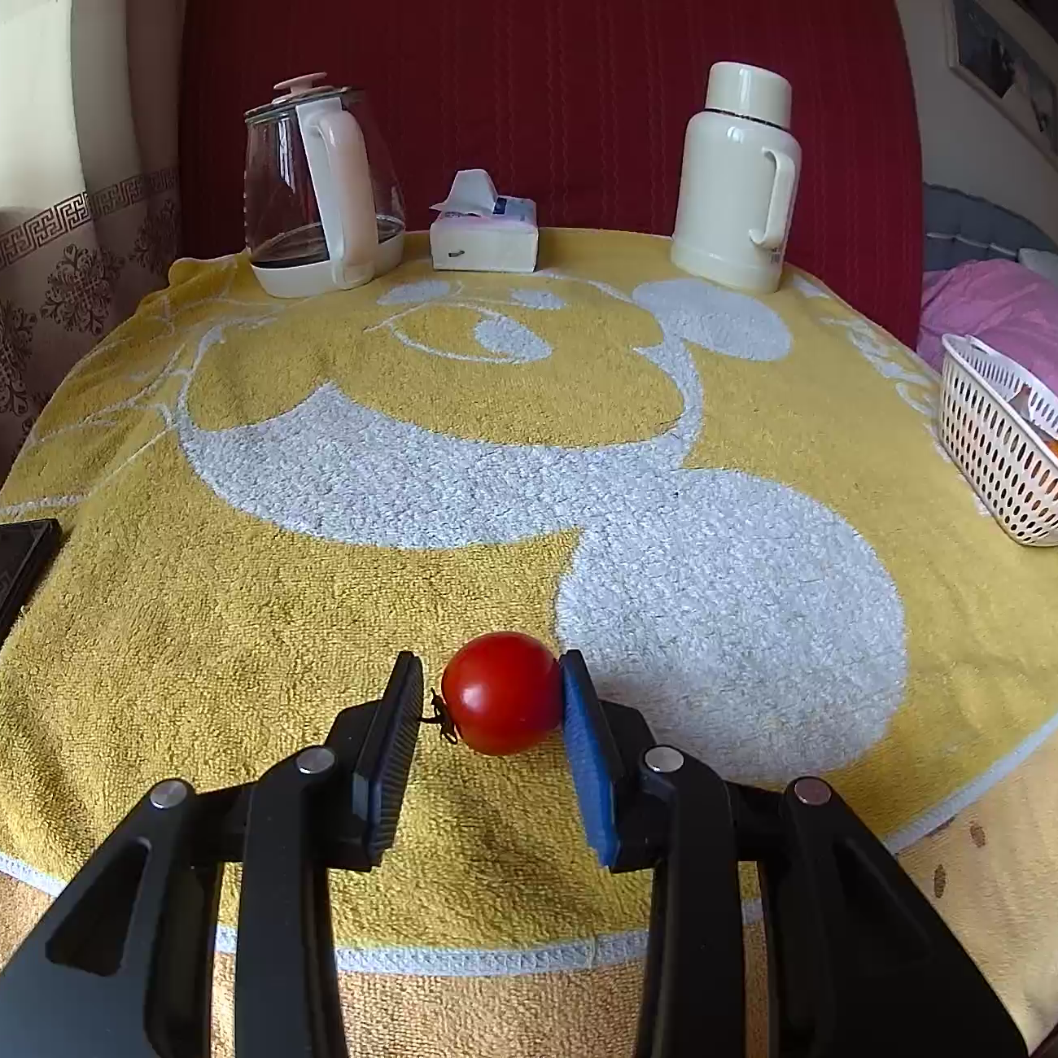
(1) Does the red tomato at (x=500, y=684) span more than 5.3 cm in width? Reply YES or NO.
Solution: NO.
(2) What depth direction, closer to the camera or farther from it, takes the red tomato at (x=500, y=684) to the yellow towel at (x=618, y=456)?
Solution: Farther.
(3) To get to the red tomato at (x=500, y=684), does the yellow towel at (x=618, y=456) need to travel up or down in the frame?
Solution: Down.
